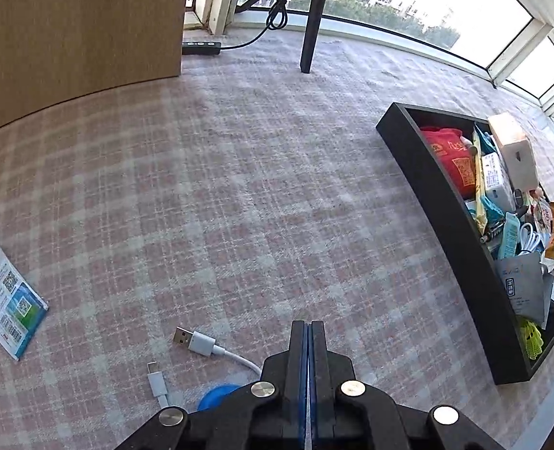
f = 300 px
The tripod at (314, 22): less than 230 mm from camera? no
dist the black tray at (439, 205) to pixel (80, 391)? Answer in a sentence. distance from the black tray at (439, 205) to pixel (80, 391) is roughly 361 mm
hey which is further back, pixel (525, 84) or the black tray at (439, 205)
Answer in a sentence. Depth comparison of pixel (525, 84) and the black tray at (439, 205): the farther is pixel (525, 84).
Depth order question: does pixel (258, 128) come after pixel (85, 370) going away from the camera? yes
